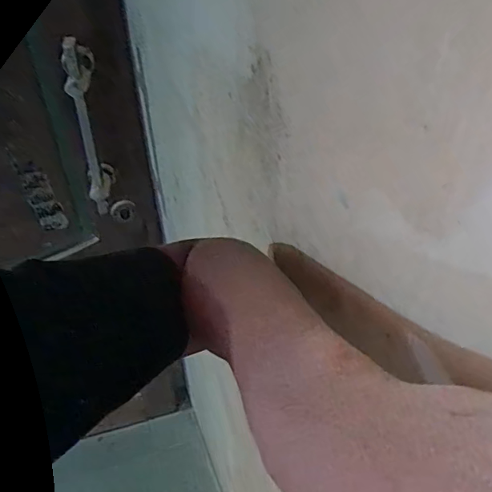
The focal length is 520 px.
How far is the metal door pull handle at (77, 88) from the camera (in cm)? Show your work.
Opposite edges: (72, 36), (99, 213)
True size ≈ 30.0 cm
Size in pixels = √((99 - 72)² + (213 - 36)²) = 179 px
Depth = focal length × true size / size in pixels = 520 × 30.0 / 179 = 87.2 cm
